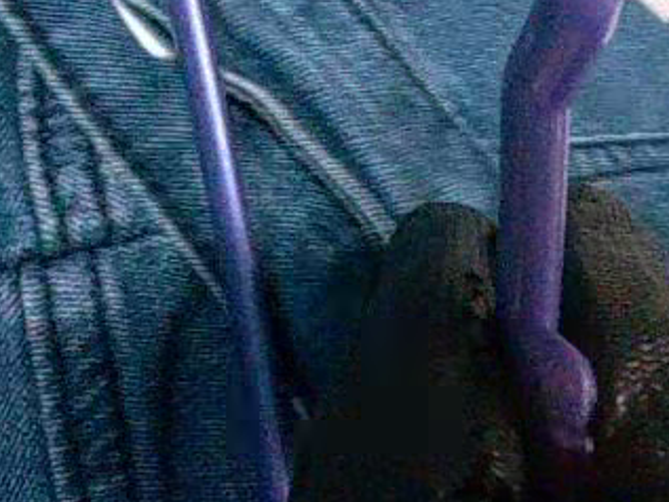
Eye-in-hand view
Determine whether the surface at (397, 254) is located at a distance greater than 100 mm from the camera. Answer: No.
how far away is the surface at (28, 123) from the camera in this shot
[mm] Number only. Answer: 108
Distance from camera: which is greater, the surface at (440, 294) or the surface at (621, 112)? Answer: surface at (621, 112)
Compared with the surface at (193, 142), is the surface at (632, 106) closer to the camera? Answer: No.
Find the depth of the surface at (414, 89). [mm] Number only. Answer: 120
